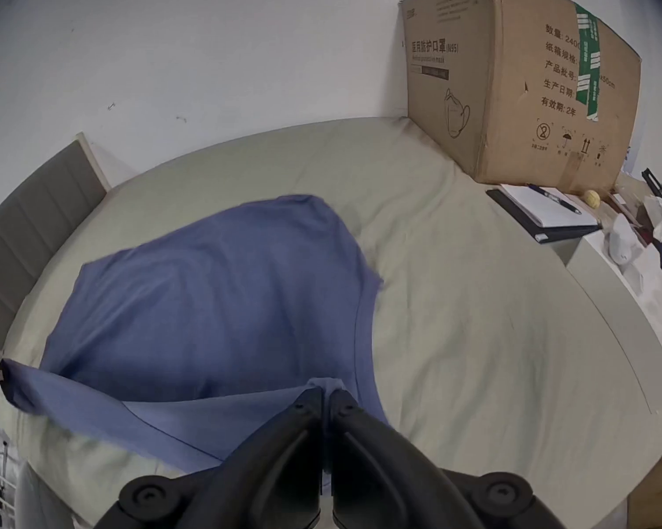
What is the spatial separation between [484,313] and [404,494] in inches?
10.41

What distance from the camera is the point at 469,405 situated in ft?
0.607

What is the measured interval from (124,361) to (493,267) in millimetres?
520

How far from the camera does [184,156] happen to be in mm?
894

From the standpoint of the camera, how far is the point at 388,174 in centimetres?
49.3

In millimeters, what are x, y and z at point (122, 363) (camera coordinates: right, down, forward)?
(-284, 128, 244)

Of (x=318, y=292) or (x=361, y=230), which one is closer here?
(x=318, y=292)

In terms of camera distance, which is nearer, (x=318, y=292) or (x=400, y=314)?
(x=400, y=314)

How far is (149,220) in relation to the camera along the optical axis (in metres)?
0.518

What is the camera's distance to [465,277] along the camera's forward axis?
290 mm

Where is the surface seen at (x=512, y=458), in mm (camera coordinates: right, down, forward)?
(168, 168, 139)

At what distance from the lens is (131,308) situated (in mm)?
306

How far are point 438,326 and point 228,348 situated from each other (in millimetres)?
231

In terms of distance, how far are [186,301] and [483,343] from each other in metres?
0.372

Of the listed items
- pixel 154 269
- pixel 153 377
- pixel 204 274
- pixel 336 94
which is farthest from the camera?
pixel 336 94

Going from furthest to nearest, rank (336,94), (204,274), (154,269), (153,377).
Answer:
(336,94), (154,269), (204,274), (153,377)

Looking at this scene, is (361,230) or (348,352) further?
(361,230)

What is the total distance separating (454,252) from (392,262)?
0.092 m

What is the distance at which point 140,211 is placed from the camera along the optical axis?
58.0 cm

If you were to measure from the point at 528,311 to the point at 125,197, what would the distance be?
119.3cm

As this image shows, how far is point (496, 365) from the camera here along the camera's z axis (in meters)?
0.207

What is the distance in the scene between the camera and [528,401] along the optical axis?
173 millimetres

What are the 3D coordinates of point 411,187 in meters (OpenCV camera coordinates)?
(0.152, -0.148, 0.450)
